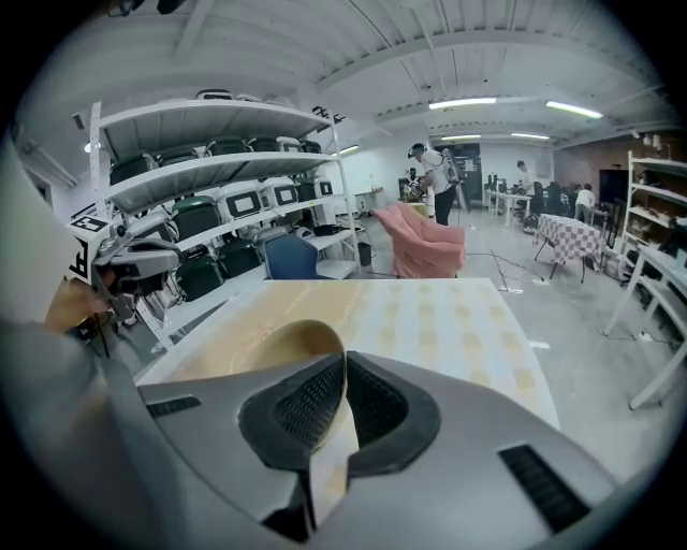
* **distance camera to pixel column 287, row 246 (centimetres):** 118
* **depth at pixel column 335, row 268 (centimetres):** 208
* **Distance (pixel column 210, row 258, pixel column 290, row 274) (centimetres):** 58
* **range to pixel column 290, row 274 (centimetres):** 115
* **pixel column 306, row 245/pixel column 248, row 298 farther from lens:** pixel column 306, row 245
